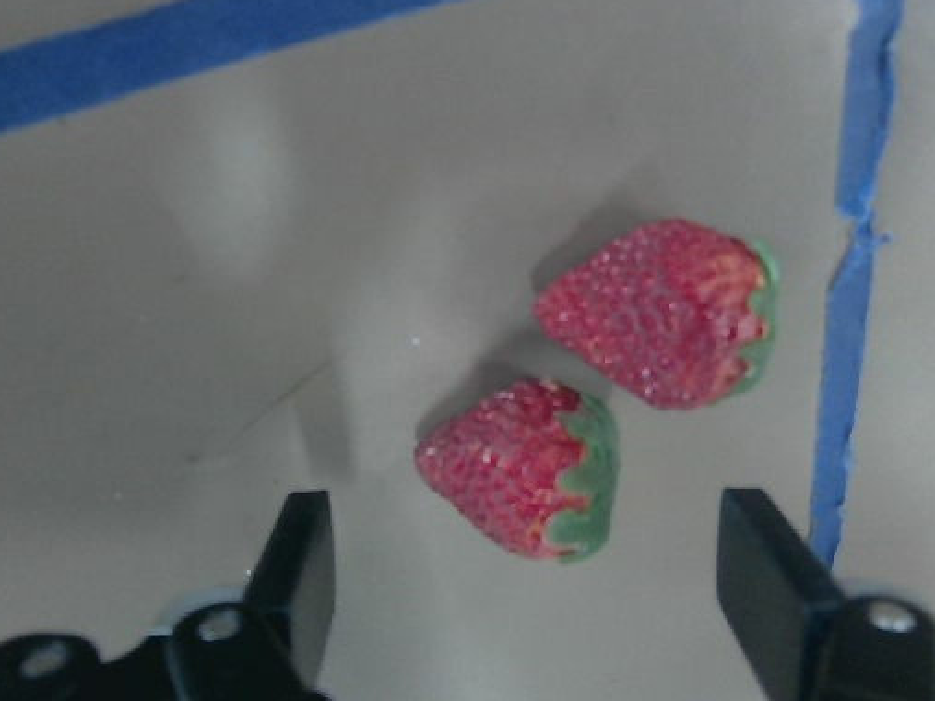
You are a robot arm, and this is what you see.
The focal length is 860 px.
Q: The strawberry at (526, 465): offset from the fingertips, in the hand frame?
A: 1 millimetre left, 17 millimetres up and 14 millimetres back
